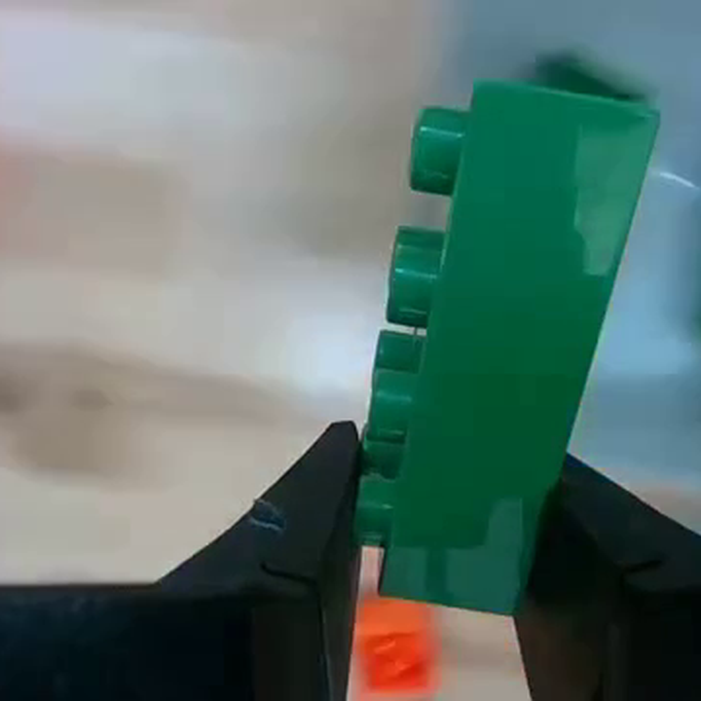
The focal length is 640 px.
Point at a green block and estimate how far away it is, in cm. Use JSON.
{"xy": [538, 158], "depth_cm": 6.7}
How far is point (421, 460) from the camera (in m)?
0.08
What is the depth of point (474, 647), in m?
0.26
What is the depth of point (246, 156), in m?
0.23
